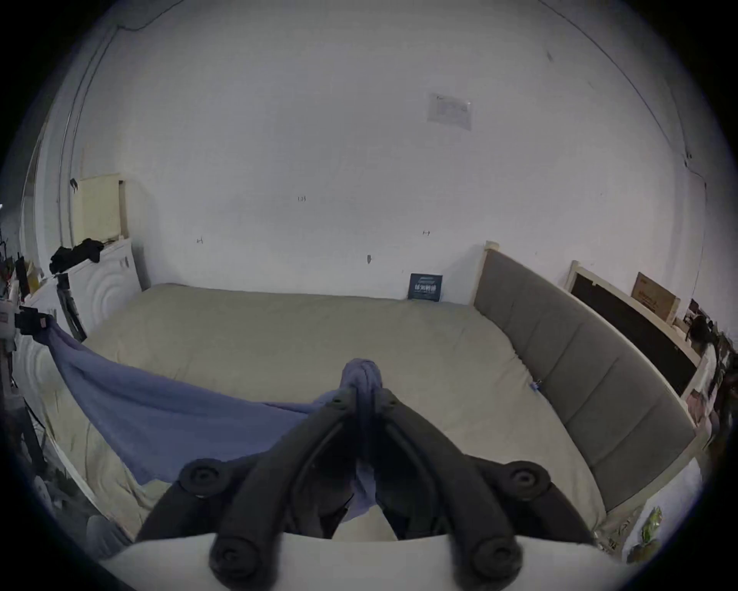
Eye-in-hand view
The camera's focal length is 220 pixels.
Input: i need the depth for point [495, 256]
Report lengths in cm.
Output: I'd say 90.9 cm.
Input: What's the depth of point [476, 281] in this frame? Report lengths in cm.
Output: Close to 112.5 cm.
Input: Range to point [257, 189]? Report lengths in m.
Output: 0.901 m from the camera.
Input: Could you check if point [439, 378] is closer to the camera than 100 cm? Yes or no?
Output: Yes.
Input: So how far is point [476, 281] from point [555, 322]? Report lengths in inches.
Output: Around 25.1 in, point to point.
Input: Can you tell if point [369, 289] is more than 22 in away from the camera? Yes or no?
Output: Yes.
